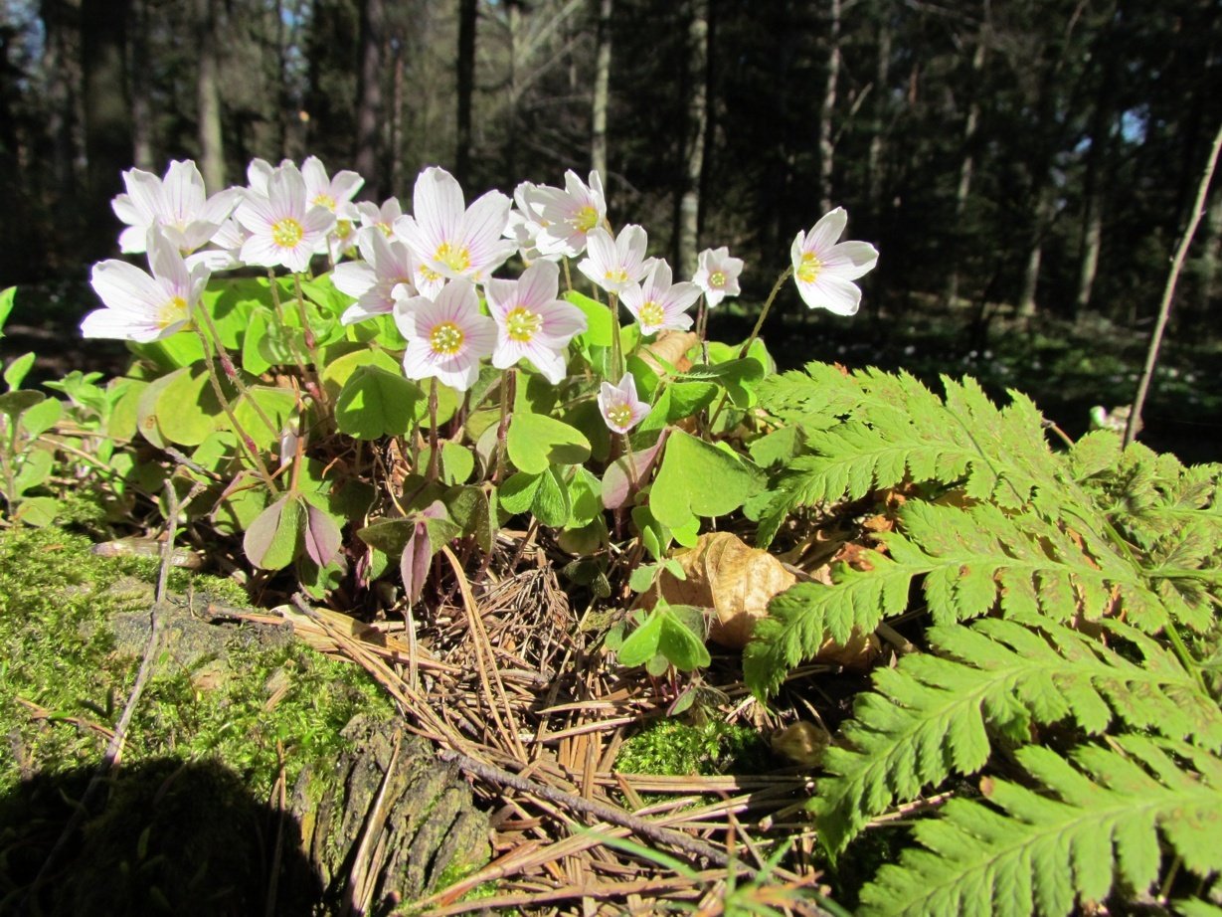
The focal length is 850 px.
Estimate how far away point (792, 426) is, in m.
0.192
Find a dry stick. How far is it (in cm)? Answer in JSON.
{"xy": [589, 807], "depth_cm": 14.7}
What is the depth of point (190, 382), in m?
0.201
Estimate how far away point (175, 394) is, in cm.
19.9
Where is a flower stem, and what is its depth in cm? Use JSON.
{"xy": [234, 417], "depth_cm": 18.3}
